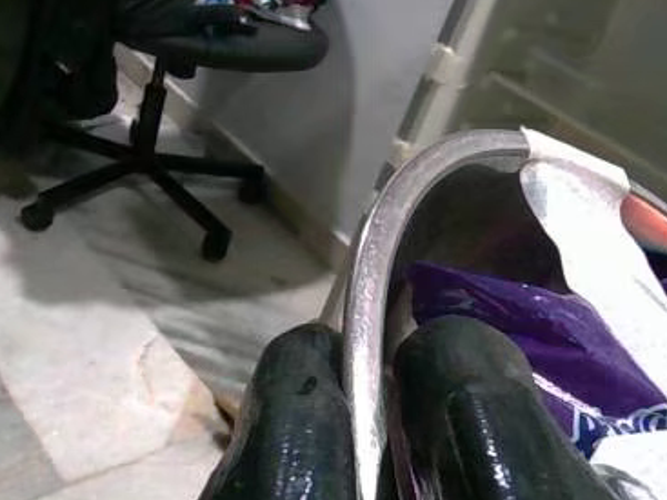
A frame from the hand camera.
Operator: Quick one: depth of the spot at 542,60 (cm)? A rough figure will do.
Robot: ~89 cm
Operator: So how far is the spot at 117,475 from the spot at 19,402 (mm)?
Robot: ~192 mm
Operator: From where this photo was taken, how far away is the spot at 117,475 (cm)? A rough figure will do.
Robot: ~102 cm
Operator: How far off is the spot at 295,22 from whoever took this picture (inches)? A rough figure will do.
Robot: ~56 in
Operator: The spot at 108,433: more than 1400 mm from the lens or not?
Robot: No
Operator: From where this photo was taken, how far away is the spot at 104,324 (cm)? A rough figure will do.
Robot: ~127 cm
